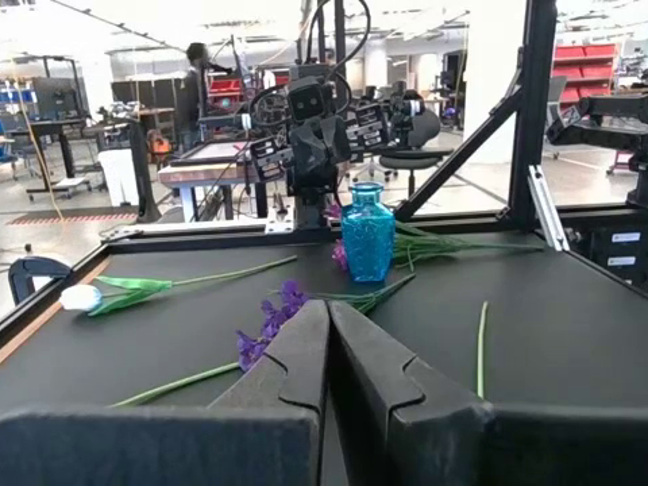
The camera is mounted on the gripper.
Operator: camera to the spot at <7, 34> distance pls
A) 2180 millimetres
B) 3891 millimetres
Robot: B
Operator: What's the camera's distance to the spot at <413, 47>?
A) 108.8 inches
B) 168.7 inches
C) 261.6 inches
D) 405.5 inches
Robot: B
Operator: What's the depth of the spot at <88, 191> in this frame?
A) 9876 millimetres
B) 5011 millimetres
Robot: B
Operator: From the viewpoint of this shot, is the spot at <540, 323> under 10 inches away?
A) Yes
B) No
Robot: B
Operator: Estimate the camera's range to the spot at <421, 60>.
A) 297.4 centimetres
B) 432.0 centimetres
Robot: B
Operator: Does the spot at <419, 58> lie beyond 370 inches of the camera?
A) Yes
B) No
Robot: B
